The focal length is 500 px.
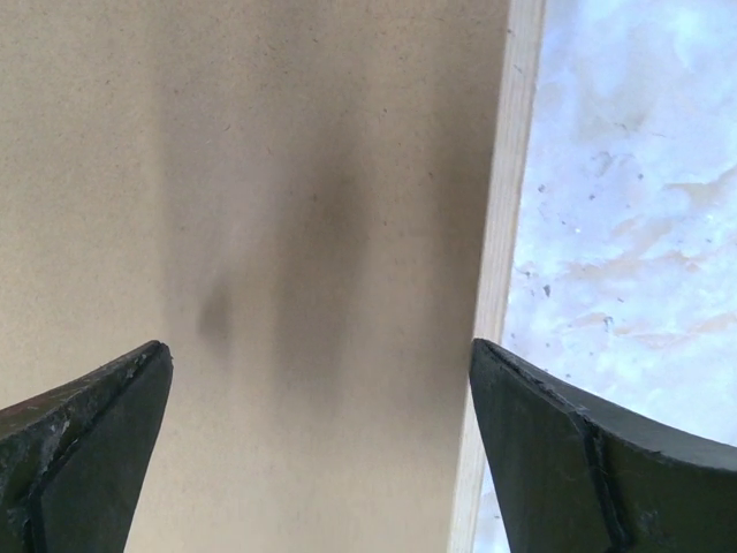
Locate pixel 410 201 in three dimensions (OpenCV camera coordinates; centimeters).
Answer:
(1.5, -2.7, 18.4)

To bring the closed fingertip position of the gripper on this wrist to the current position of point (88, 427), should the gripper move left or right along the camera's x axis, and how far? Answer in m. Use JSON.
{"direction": "left", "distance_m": 0.040}

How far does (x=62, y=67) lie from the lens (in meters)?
0.171

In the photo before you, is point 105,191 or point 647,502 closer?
point 647,502

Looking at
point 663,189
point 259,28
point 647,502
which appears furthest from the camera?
point 663,189

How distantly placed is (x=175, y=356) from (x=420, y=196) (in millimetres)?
118

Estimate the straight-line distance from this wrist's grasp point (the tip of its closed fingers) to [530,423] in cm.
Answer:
6.4

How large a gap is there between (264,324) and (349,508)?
0.095 metres

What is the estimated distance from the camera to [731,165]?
0.190m

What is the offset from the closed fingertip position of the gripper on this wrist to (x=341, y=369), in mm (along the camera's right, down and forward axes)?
(4, 16, 54)

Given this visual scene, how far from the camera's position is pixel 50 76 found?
0.172 meters

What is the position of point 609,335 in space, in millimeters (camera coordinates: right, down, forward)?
(99, 24, 211)

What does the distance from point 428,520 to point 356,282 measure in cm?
11.7

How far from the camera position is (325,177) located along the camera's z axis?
181mm

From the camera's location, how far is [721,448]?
0.079m

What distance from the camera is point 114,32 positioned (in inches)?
6.58

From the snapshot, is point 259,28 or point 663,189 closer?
point 259,28

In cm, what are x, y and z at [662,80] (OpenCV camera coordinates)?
(10.2, -6.8, 18.0)

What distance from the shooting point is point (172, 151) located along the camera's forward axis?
0.179 metres

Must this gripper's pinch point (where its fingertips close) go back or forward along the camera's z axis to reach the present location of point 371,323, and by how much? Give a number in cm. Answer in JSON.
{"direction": "forward", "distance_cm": 4.9}

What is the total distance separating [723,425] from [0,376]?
31.8 cm

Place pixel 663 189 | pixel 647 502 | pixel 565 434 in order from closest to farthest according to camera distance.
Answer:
pixel 647 502 < pixel 565 434 < pixel 663 189

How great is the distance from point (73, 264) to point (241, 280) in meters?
0.069

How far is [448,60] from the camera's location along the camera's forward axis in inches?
6.72

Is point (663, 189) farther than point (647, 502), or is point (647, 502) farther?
point (663, 189)

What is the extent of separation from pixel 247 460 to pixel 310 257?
0.097m

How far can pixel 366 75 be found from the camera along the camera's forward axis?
171mm
